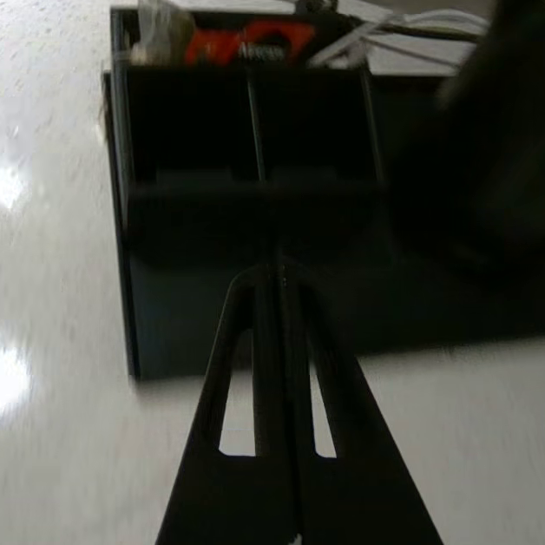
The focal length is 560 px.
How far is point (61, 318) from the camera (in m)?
0.331
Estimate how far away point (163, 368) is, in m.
0.327
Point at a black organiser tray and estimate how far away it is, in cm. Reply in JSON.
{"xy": [236, 197], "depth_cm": 31.7}
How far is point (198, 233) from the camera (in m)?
0.346
